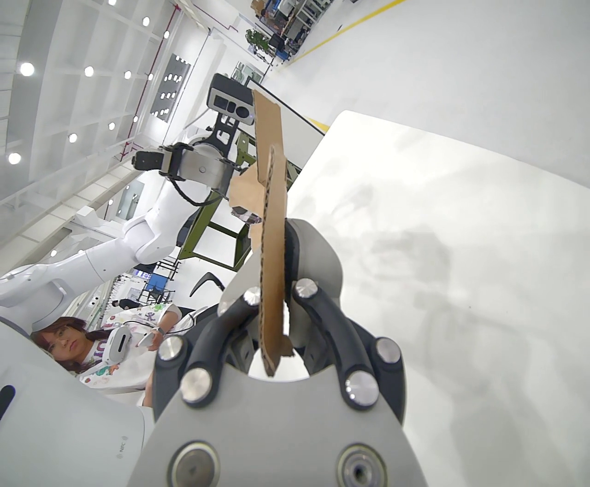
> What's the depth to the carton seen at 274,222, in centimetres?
9.2
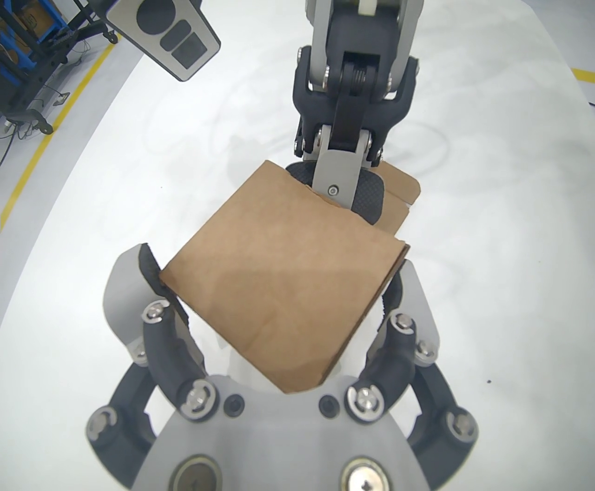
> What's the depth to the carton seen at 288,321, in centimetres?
8.4
